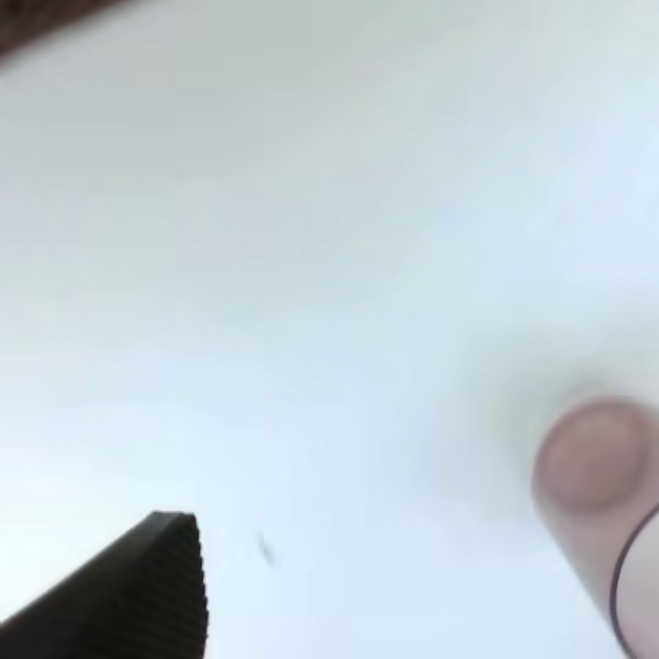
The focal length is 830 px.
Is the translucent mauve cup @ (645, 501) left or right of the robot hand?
right
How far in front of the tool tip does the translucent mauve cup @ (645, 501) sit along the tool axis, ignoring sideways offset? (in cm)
10.2
